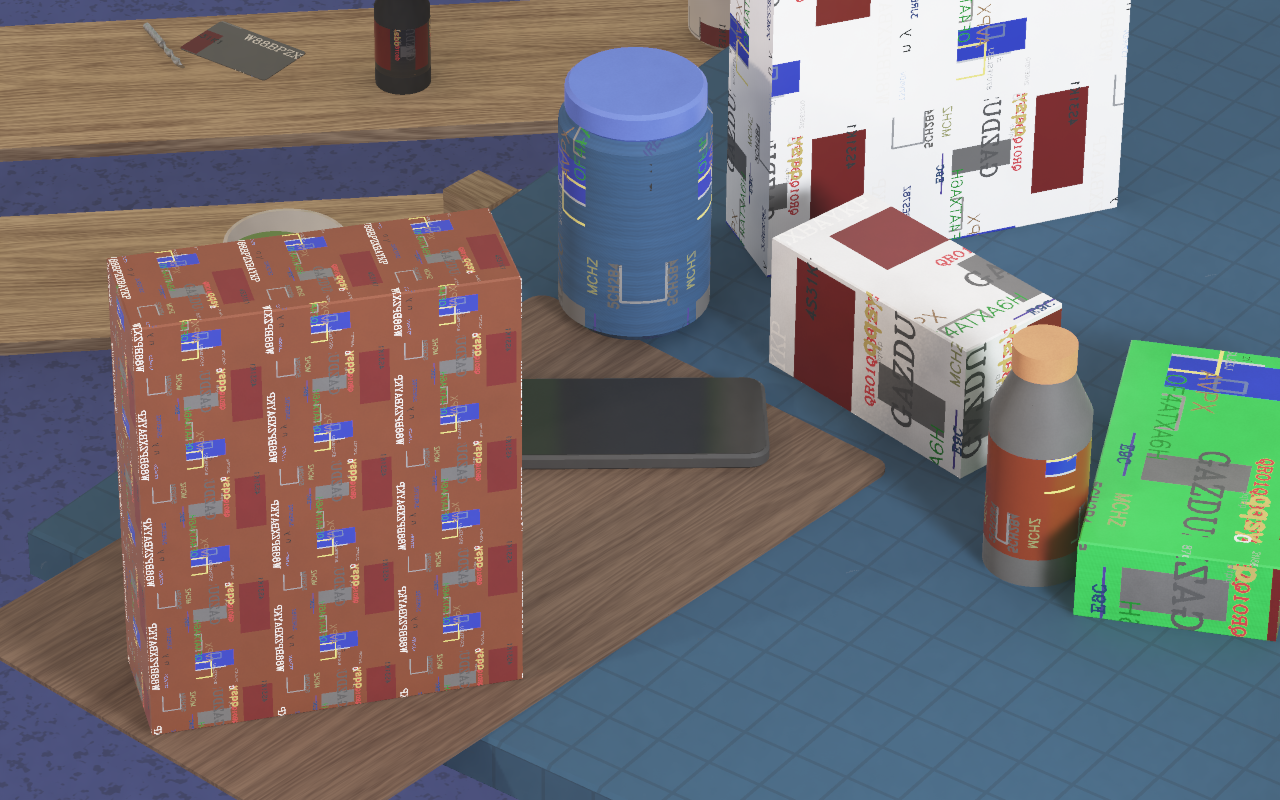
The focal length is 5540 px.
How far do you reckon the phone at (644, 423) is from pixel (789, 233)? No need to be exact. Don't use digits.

twelve centimetres

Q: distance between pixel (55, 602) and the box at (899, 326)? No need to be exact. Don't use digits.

forty-two centimetres

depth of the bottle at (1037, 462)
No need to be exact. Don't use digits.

two hundred fifty-two centimetres

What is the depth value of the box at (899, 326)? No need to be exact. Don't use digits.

two hundred sixty-three centimetres

